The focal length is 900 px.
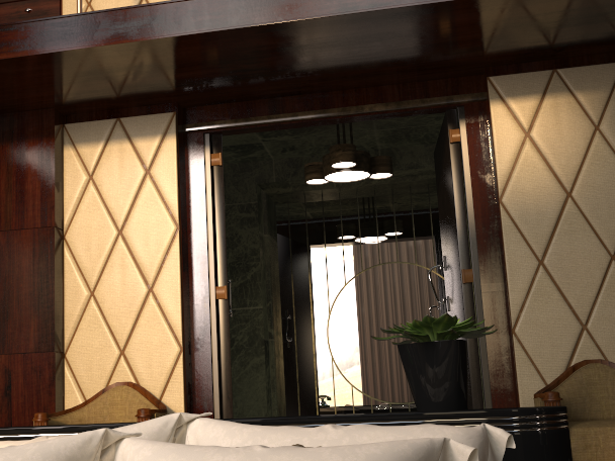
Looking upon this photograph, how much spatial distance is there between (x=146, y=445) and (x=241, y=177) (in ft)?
15.6

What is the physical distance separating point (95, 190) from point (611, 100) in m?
2.45

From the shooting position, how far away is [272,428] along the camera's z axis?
1.66m

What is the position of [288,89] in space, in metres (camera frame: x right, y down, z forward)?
(-0.09, -0.69, 4.39)

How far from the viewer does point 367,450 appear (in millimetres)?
1229

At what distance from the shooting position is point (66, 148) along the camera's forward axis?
446 cm

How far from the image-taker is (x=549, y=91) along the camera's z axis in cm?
419

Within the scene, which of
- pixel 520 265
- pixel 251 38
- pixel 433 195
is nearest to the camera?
pixel 251 38

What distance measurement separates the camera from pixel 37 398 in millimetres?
4150

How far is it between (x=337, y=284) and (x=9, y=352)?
8.22ft

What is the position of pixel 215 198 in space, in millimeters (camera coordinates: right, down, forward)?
(-461, -160, 4486)

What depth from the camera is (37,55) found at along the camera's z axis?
12.3ft

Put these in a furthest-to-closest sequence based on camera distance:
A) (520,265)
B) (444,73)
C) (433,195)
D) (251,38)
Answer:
(433,195) → (444,73) → (520,265) → (251,38)

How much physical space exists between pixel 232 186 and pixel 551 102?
2.43m

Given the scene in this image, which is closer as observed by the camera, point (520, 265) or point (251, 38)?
point (251, 38)

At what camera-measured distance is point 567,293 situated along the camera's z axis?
401 centimetres

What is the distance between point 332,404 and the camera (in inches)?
234

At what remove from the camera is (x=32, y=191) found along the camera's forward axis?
435cm

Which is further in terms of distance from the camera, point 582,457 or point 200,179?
point 200,179

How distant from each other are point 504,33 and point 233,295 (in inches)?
105

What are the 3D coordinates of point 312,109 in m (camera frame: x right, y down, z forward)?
(0.02, -0.60, 4.46)

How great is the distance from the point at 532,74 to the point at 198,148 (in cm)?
163

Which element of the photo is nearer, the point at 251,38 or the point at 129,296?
the point at 251,38
